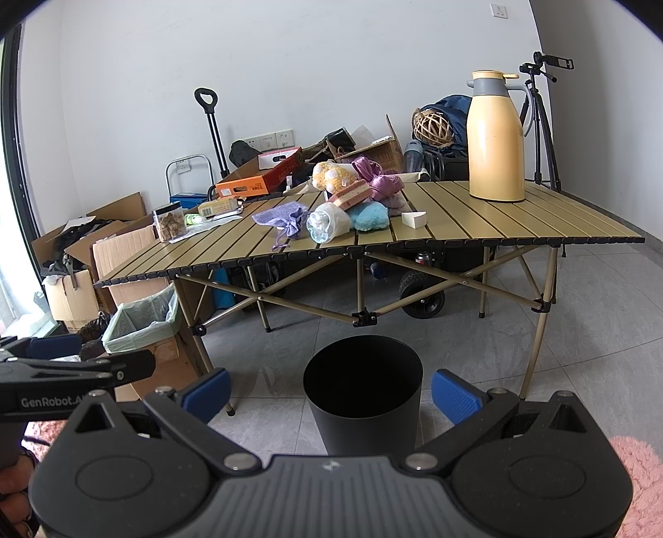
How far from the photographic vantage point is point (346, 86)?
3.993 feet

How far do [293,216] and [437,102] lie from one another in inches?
44.31

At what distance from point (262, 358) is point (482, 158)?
913mm

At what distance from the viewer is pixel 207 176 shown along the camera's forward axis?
4.809 feet

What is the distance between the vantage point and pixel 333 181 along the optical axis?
1.855ft

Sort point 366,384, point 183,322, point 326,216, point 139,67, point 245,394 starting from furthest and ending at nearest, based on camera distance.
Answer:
point 139,67 > point 245,394 > point 183,322 > point 366,384 > point 326,216

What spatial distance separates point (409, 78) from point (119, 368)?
5.155 feet

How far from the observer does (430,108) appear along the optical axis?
3.751 feet

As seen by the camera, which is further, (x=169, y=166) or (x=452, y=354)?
(x=169, y=166)

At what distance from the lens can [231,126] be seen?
1.34 metres

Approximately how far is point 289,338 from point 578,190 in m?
2.78

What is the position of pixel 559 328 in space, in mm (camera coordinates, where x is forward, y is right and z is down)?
(907, 832, 111)

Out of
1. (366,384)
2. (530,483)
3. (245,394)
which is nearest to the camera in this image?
(530,483)

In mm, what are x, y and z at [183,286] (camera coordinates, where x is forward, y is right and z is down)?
(653, -345, -28)

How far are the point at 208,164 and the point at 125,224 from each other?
0.67 metres

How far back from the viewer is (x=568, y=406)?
2.70 inches

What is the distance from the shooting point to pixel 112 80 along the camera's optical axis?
44.54 inches

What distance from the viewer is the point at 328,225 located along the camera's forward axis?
1.522ft

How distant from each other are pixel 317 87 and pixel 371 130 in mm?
346

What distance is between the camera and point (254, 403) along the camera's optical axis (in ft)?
2.84

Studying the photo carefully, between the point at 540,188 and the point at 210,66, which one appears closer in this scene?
the point at 540,188

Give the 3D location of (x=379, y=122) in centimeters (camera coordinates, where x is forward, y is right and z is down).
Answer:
(129.2, 22.2, -84.0)

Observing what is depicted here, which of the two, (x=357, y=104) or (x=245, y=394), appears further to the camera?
(x=357, y=104)
